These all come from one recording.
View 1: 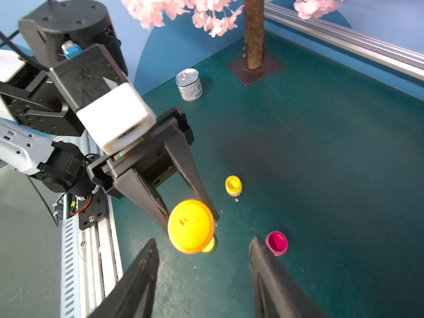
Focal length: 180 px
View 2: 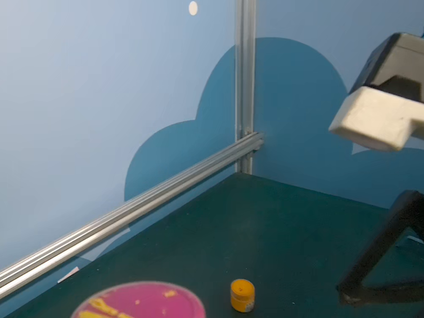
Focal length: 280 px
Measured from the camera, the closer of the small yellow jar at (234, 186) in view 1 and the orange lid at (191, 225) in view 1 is the orange lid.
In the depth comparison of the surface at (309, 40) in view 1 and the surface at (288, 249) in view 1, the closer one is the surface at (288, 249) in view 1.
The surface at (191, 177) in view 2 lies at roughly 66cm from the camera.
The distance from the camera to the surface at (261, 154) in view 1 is 43cm.
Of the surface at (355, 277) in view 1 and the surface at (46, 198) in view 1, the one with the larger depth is the surface at (46, 198) in view 1.
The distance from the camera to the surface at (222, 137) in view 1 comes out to 48cm.
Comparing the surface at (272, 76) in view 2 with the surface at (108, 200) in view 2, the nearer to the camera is the surface at (108, 200) in view 2.
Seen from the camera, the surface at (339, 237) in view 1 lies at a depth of 33cm.
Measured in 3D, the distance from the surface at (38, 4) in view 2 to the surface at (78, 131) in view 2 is 19cm.
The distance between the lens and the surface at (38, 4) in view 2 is 38cm.
